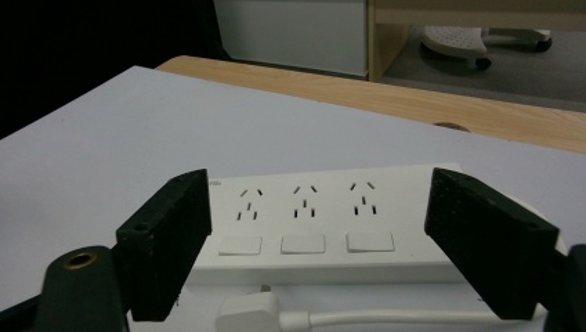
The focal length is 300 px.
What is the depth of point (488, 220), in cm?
7.9
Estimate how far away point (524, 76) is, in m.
1.384
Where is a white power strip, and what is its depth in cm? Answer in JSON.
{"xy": [319, 227], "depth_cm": 21.1}
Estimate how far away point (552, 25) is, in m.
1.028
